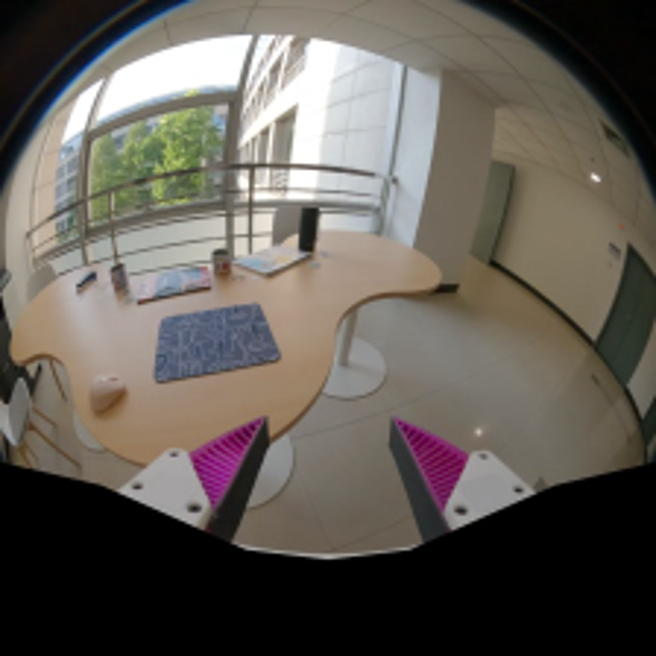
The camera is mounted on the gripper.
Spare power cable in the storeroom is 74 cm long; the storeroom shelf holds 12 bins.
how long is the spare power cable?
The spare power cable is 74 cm long.

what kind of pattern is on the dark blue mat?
It has a pattern of thin, light lines all over it.

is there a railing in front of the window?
Yes, a metal one.

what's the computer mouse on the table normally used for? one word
Pointing

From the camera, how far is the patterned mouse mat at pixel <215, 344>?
0.58 metres

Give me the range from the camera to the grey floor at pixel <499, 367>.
1.81 metres

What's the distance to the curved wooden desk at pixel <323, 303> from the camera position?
0.79 metres

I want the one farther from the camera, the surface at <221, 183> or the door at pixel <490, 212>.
the door at pixel <490, 212>

